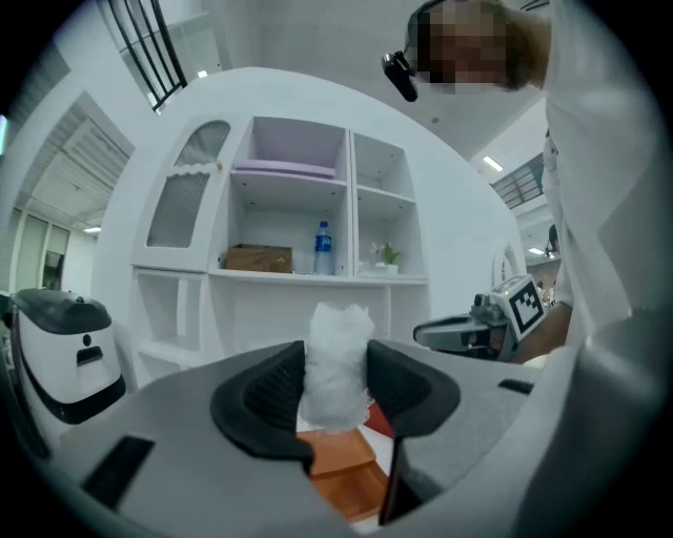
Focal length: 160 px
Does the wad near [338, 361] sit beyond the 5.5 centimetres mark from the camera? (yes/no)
Yes

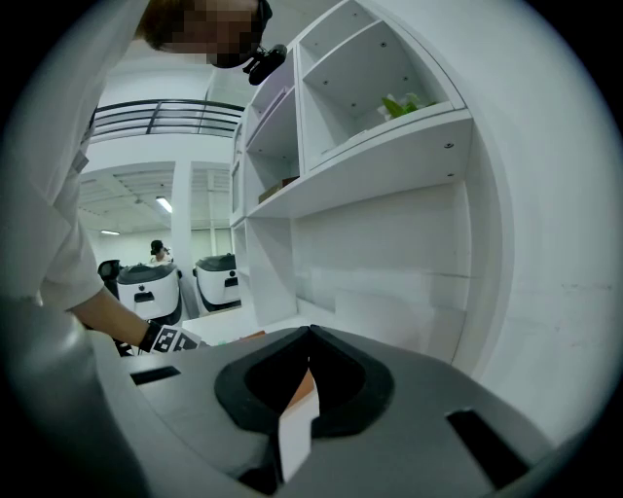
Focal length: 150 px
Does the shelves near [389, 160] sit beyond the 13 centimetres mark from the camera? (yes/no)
Yes

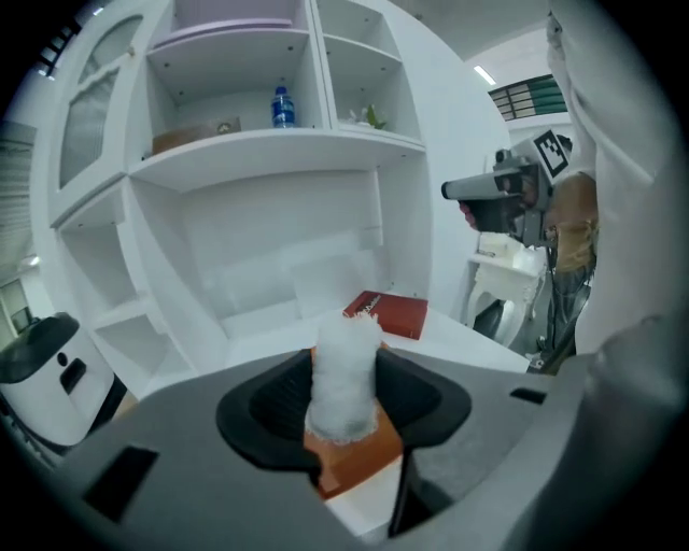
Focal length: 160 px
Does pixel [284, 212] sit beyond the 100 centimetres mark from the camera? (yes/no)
No

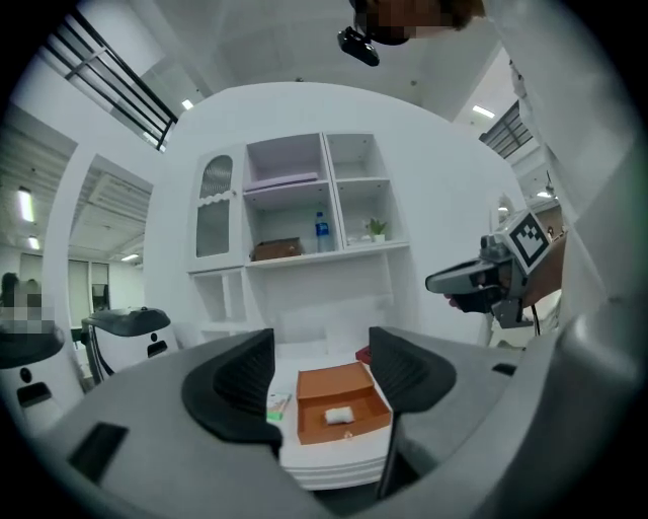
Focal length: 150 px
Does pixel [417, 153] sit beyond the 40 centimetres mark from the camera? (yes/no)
Yes

